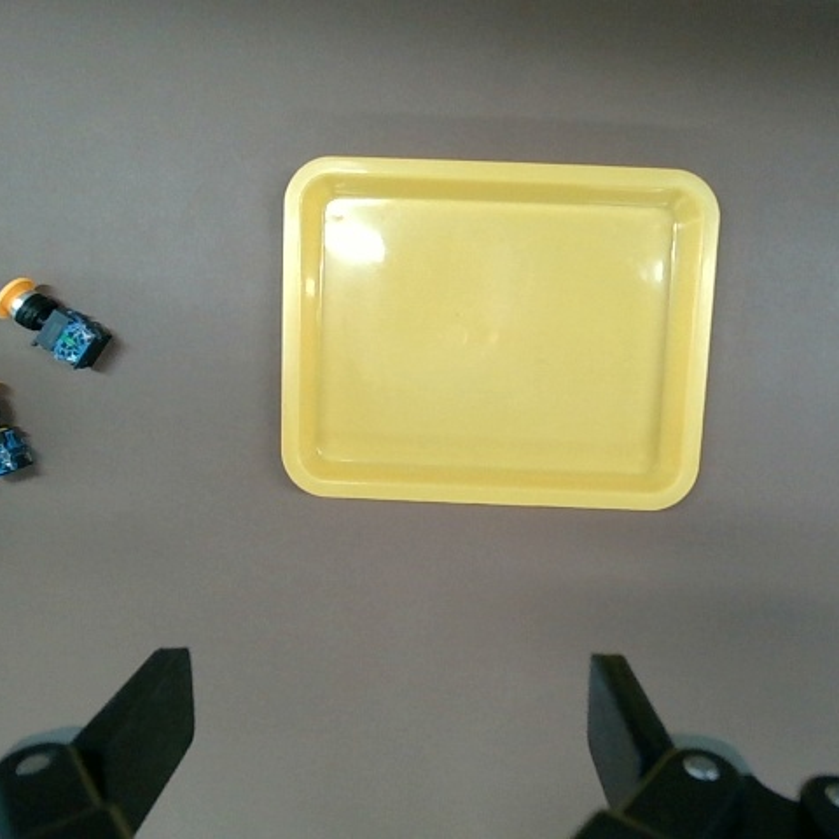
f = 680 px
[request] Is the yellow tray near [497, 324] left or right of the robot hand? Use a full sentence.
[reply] Compared with the jaws, the yellow tray near [497, 324] is off to the right.
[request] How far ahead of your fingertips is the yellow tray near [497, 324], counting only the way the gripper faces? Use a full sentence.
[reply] The approach-axis offset between the TCP and the yellow tray near [497, 324] is 0.405 metres.
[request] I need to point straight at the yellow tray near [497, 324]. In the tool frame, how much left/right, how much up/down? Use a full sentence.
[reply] To center the yellow tray near [497, 324] on the tool axis, the gripper moves 0.060 metres right and 0.094 metres up.
